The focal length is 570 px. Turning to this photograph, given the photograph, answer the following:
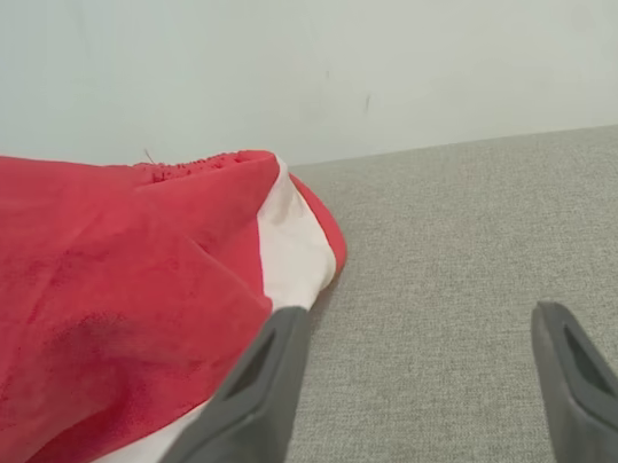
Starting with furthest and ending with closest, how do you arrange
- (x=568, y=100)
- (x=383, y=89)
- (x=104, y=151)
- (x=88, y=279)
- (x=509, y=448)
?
(x=104, y=151) → (x=383, y=89) → (x=568, y=100) → (x=88, y=279) → (x=509, y=448)

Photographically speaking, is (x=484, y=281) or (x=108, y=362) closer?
(x=108, y=362)

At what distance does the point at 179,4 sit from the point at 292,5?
111 millimetres

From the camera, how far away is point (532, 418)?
0.580 feet

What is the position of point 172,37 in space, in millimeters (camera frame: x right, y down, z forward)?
(-128, -190, 628)

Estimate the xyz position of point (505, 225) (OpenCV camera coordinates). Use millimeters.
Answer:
(103, -5, 285)

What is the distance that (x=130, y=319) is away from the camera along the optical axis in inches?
7.99

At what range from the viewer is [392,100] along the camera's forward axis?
0.590m

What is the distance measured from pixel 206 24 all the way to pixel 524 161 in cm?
37.6

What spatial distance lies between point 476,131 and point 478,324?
394mm

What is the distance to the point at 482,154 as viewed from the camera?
394 mm

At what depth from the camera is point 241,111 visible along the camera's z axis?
0.643m

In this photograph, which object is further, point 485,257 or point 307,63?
point 307,63

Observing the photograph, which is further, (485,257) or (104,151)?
(104,151)

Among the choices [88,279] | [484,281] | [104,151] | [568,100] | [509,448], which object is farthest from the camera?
[104,151]

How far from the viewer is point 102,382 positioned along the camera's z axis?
0.209 metres

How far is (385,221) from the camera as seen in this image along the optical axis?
0.324 meters

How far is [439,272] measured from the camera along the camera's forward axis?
0.265m

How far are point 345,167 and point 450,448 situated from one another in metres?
0.285

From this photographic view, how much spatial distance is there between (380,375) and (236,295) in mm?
62

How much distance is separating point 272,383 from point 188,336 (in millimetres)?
123

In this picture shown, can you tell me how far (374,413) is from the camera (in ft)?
0.661

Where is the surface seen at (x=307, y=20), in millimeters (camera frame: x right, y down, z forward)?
(4, -201, 580)
